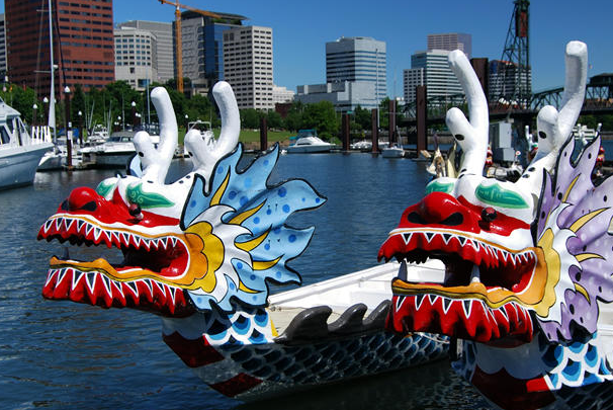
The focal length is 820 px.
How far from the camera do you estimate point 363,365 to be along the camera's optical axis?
9863 millimetres

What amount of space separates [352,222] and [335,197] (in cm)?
1081

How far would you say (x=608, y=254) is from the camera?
23.5 ft

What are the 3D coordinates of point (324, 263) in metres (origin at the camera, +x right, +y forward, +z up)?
(0.41, 19.15, -1.37)

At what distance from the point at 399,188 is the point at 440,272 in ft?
106

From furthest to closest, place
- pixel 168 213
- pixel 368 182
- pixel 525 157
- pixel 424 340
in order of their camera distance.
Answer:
pixel 368 182, pixel 525 157, pixel 424 340, pixel 168 213

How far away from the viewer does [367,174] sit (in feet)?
189

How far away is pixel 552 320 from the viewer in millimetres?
6568

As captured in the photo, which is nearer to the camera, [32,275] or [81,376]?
[81,376]

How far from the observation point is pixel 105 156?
62.5 meters

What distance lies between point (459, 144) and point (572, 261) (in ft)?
4.55

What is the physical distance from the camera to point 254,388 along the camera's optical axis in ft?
29.3

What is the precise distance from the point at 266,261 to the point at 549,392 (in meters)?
3.06

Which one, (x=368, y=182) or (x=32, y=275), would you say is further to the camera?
(x=368, y=182)

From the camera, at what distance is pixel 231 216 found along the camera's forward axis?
8268mm

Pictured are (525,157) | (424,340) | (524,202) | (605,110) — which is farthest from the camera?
(605,110)

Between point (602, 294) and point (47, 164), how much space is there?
5368cm

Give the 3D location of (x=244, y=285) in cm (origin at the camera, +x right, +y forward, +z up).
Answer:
(-63, 832, -82)

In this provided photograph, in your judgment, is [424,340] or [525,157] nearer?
[424,340]

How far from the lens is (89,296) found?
7.29 m

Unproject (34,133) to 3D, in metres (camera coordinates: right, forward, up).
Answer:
(-16.64, 50.93, 4.38)

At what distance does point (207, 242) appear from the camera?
8128 millimetres

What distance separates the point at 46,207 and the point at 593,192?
28.7 metres
